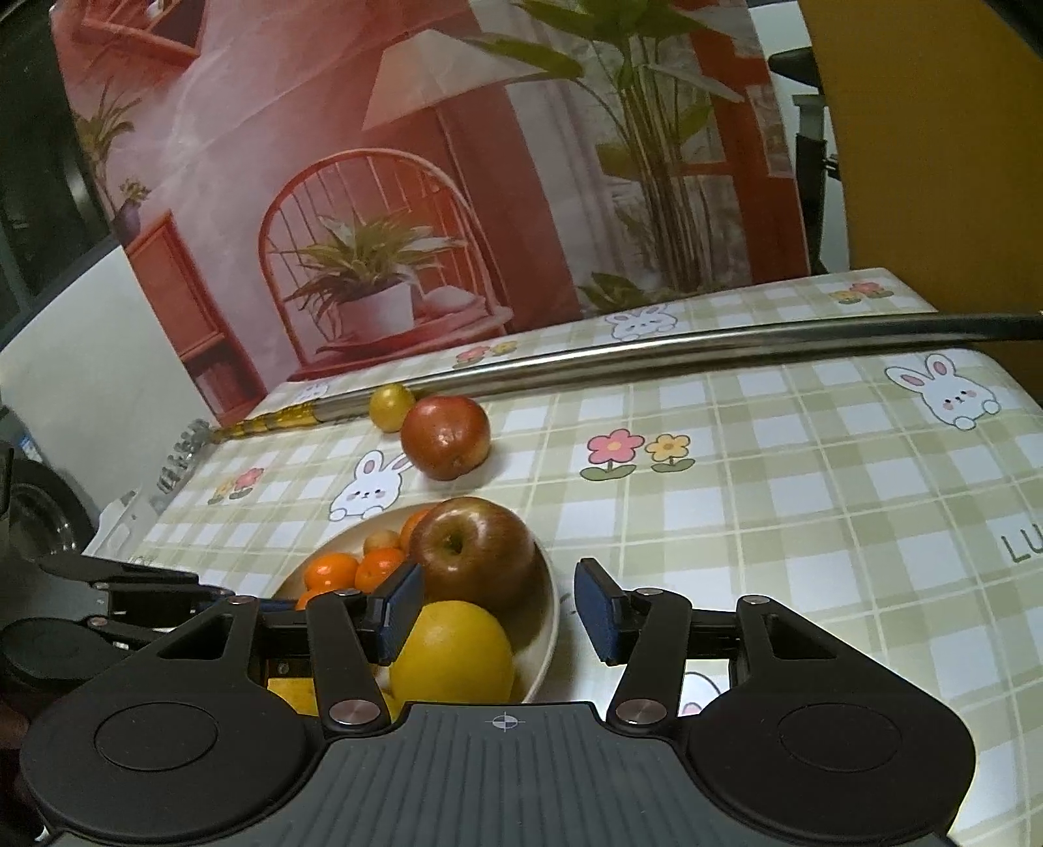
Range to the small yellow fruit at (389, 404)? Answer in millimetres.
It's 454mm away.

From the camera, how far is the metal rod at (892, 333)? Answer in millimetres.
It's 295mm away.

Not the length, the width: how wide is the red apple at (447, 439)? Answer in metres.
It's about 0.070m across.

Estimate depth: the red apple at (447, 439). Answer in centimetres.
The red apple at (447, 439) sits about 35.5cm away.

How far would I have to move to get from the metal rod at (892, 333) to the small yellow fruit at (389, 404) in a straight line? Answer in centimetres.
Estimated: 46.0cm.

